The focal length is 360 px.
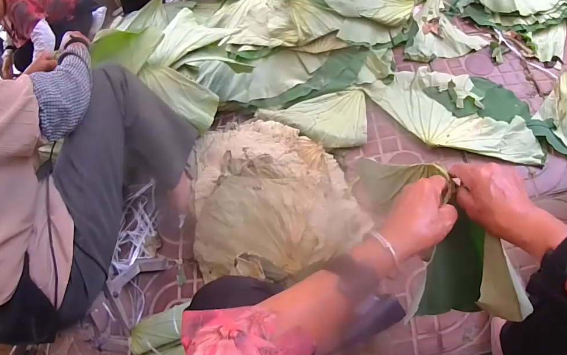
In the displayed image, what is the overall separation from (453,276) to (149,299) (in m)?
0.765

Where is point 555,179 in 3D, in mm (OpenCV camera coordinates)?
(639, 4, 675)

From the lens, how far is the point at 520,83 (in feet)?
2.707

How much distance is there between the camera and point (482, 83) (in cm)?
85.3

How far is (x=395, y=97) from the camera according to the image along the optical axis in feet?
3.031

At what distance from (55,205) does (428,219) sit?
597 millimetres

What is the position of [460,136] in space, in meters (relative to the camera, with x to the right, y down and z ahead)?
(0.424, -0.101, 0.791)

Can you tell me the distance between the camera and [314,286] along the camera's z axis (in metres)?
0.313

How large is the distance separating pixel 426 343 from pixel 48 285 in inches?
28.39

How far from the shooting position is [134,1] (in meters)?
1.358

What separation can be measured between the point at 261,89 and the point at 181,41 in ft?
0.916

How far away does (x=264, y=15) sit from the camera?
105.7 cm

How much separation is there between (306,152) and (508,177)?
0.553m

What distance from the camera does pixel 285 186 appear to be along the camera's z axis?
0.812m

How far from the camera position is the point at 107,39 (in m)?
0.785

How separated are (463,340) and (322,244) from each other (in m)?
0.363

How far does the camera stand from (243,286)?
1.199ft

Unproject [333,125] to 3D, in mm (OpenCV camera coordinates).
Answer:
(124, -131, 894)
